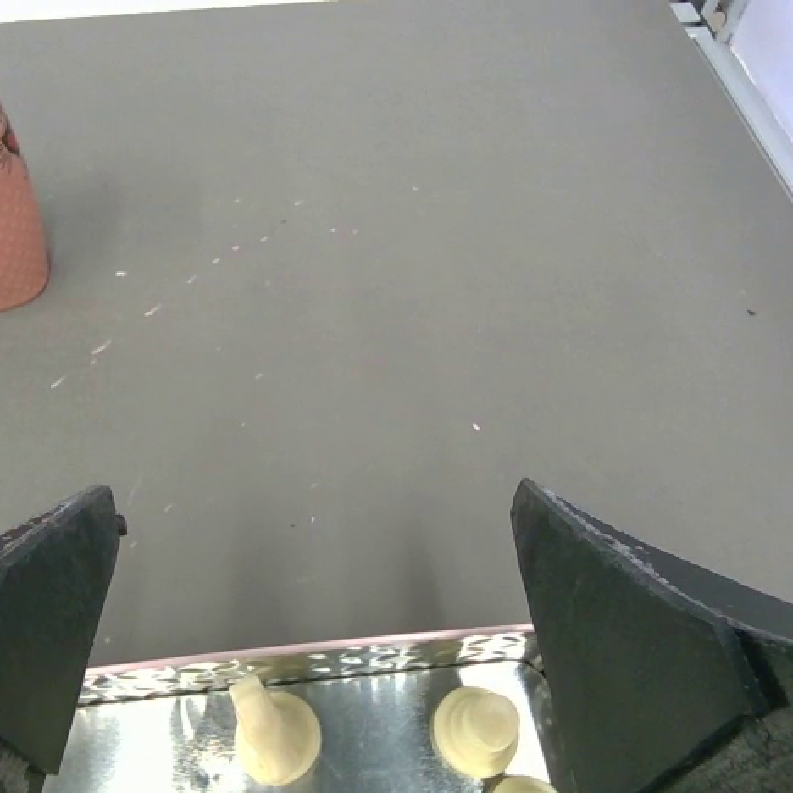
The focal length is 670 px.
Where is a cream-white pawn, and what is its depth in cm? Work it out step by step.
Position in the image: (475, 724)
Opposite edges: (433, 718), (515, 745)
Apparent span = sqrt((515 - 433)^2 + (745 - 718)^2) = 86 px
True span ≈ 2.4 cm
Depth = focal length * true span / apparent span = 670 * 2.4 / 86 = 18.7 cm
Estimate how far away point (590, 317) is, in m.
0.280
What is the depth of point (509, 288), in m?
0.290
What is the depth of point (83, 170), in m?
0.341
